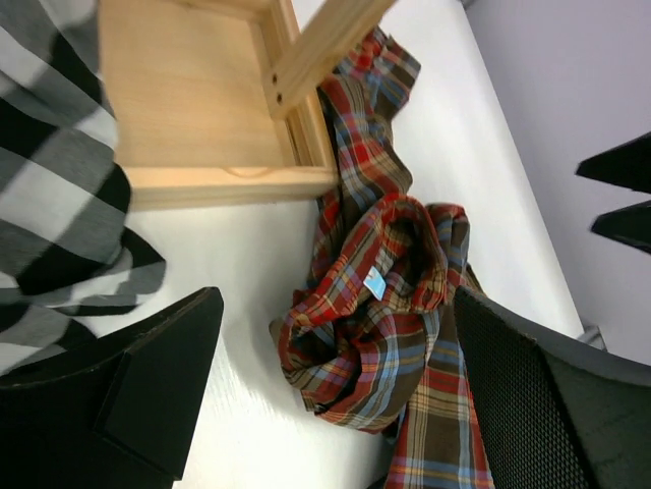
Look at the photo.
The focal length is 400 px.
I'd like the distance from the camera to the shirt at (346, 336).
Answer:
~0.350 m
please estimate depth for the point at (38, 138)
Answer:
~0.242 m
What distance is the point at (587, 231) from the camera at?
Answer:
~0.734 m
Find the distance between the point at (314, 140) and the camera.
Answer:
~0.408 m
